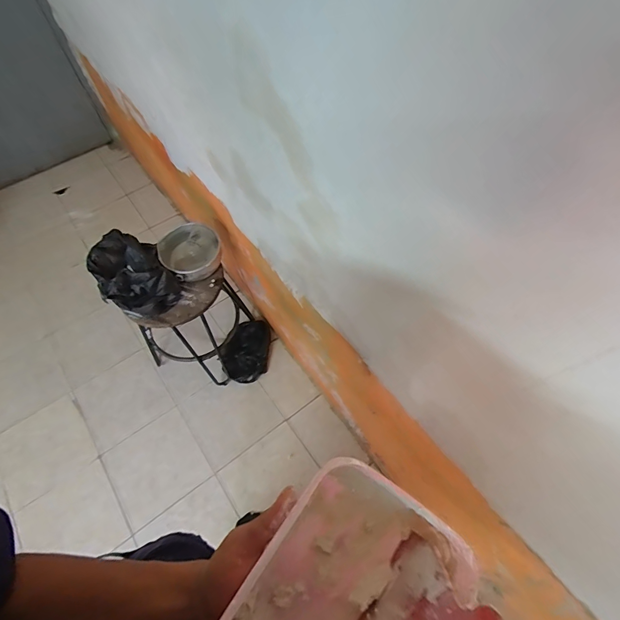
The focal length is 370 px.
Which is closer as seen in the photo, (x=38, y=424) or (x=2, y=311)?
(x=38, y=424)

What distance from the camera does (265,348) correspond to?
150.3 cm

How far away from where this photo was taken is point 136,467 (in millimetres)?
1320

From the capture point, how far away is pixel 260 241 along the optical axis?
1.01m

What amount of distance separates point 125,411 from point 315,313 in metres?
0.93

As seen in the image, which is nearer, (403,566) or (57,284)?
(403,566)

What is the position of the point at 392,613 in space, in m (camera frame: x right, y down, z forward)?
(0.052, 0.189, 0.232)

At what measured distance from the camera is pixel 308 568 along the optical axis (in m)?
0.27

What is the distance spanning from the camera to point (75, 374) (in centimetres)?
153.9

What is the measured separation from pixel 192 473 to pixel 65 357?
2.571 ft

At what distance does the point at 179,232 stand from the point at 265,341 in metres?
0.54

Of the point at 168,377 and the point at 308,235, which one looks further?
the point at 168,377

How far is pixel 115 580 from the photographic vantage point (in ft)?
1.03

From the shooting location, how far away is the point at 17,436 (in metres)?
1.36

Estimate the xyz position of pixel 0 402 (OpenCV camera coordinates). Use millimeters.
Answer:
(-1213, 362, 1461)

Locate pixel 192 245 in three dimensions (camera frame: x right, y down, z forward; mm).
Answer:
(-371, -205, 1178)

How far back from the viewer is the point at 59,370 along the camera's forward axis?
155.8cm

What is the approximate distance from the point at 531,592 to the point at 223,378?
111.0cm

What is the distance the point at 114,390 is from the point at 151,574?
132.4 centimetres

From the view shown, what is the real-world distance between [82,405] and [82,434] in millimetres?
119

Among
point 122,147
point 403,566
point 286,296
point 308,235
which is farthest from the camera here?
point 122,147

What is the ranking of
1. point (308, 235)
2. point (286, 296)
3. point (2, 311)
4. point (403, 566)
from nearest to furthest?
point (403, 566), point (308, 235), point (286, 296), point (2, 311)

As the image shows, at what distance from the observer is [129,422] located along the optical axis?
1.39m
